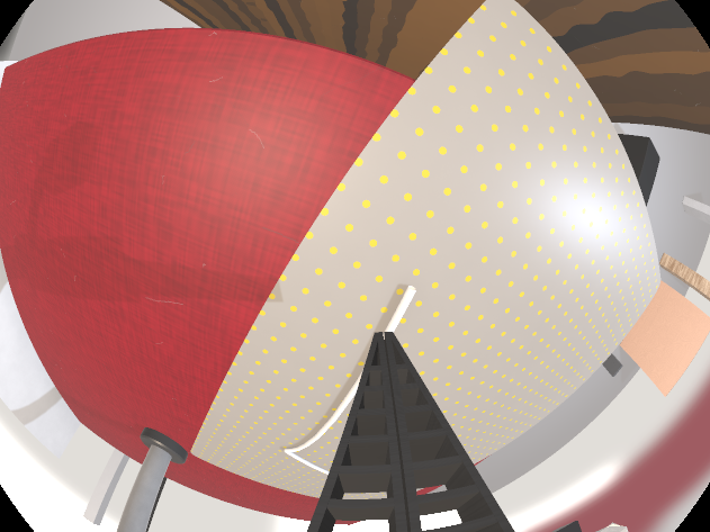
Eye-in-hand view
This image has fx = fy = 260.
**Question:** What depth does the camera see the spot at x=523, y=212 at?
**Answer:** Approx. 138 mm

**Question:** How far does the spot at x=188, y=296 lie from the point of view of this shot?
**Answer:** Approx. 161 mm

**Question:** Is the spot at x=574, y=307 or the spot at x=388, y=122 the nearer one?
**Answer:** The spot at x=388, y=122

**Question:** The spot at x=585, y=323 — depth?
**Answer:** Approx. 180 mm

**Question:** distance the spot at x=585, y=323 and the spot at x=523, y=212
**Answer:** Approx. 157 mm

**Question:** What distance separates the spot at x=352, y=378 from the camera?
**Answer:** Approx. 192 mm

